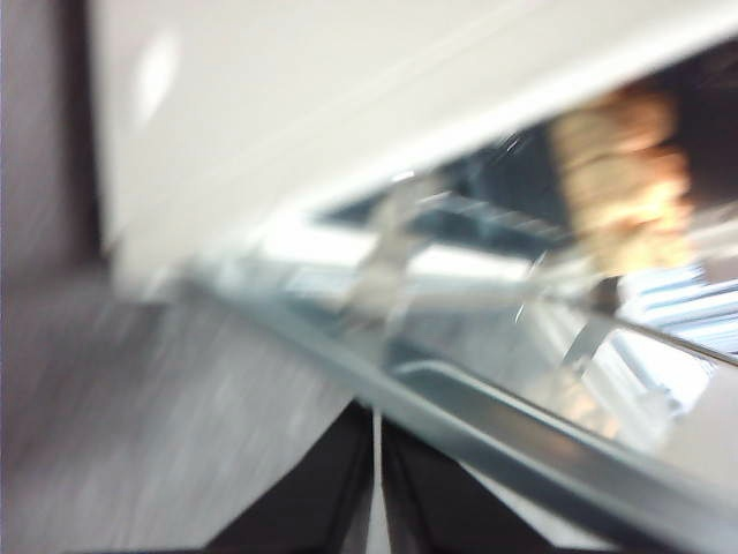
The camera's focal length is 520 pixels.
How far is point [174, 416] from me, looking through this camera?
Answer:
0.181 metres.
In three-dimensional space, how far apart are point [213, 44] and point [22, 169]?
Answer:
0.086 metres.
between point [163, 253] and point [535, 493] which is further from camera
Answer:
Point [163, 253].
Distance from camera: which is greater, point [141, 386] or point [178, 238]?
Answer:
Point [141, 386].
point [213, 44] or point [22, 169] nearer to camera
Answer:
Point [213, 44].
